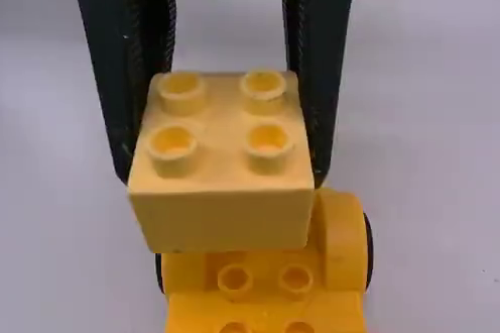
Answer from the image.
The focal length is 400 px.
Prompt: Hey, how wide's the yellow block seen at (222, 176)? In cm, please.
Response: The real-world width of the yellow block seen at (222, 176) is close to 3.2 centimeters.

